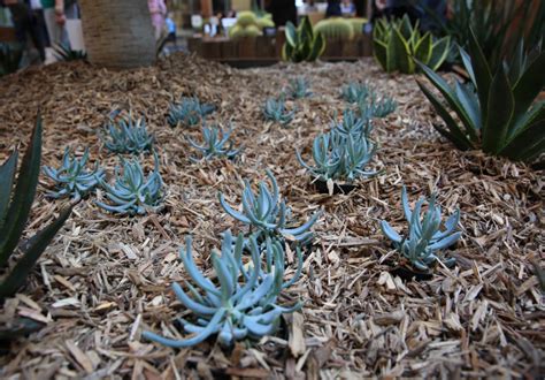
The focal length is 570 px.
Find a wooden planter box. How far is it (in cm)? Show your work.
Pixel: (270, 48)
Endpoints: (187, 46), (371, 51)
Span in pixels = √((371 − 187)² + (51 − 46)²) = 184 px
Real span ≈ 134.7 cm
Distance = focal length × real span / span in pixels = 570 × 134.7 / 184 = 417.3 cm
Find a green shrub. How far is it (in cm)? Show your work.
Pixel: (407, 46)
Endpoints: (373, 39), (447, 54)
Span in pixels = √((447 − 373)² + (54 − 39)²) = 76 px
Real span ≈ 42.5 cm
Distance = focal length × real span / span in pixels = 570 × 42.5 / 76 = 318.8 cm
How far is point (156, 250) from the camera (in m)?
1.72
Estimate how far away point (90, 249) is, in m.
1.71
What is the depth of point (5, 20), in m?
4.62
